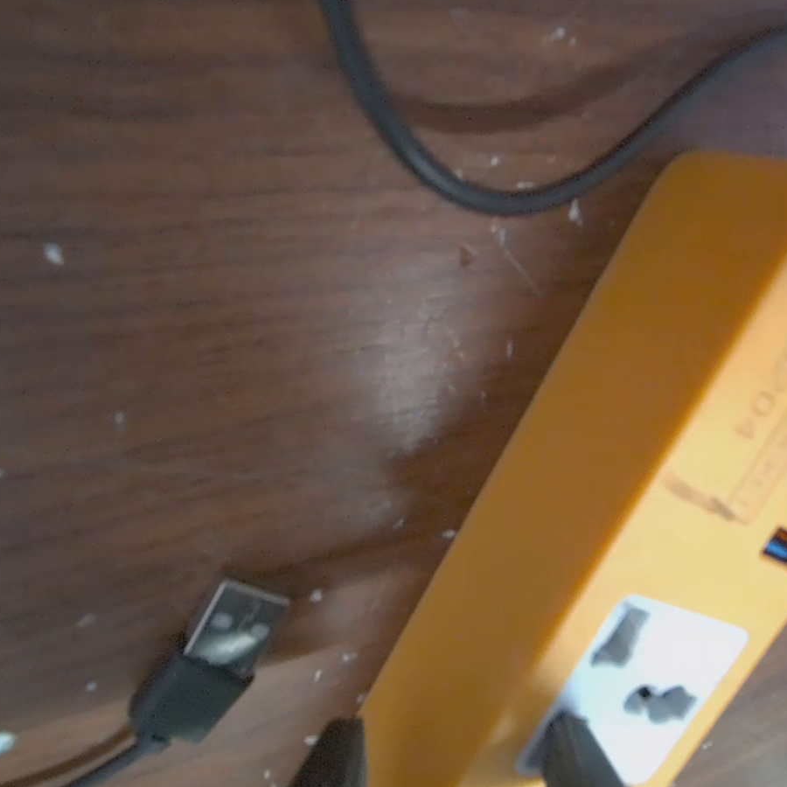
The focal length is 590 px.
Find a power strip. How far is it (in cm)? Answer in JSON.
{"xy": [655, 392], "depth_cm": 8.9}
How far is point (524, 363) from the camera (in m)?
0.107
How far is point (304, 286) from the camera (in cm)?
8.8
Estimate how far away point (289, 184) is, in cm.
8.2
